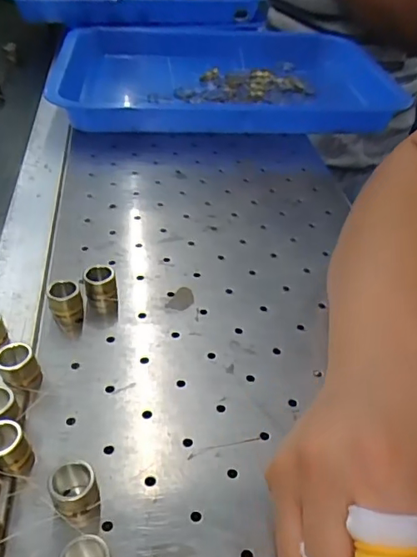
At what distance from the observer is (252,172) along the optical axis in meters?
0.513

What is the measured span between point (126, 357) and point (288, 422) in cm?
10.3

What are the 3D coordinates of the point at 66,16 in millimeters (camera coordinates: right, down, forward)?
(-217, -396, 831)

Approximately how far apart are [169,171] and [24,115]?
254 mm

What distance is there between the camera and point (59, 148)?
53.6 centimetres

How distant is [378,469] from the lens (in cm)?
15.7

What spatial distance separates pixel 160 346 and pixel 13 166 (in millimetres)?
318

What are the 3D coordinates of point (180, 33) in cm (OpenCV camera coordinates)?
(-4.3, -36.8, 82.3)

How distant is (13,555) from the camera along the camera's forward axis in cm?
21.2

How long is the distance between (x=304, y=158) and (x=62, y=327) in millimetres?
329

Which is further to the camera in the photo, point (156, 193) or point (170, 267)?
point (156, 193)

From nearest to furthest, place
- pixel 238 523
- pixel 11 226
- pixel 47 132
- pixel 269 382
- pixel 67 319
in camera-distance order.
pixel 238 523 → pixel 269 382 → pixel 67 319 → pixel 11 226 → pixel 47 132

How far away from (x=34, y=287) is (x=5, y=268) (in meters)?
0.038

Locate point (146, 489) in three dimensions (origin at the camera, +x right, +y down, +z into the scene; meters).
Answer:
(-0.029, 0.101, 0.237)

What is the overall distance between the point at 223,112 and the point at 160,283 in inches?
10.45

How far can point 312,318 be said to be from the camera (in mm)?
345

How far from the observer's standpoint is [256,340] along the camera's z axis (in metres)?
0.321

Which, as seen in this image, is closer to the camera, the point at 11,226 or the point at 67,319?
the point at 67,319

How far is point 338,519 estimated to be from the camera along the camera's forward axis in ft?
0.518

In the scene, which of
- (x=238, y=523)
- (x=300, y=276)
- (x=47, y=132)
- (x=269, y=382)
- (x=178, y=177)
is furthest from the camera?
(x=47, y=132)

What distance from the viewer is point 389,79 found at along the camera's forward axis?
111.2 centimetres

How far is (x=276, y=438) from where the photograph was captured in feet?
0.861

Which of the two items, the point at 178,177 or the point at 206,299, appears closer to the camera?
the point at 206,299
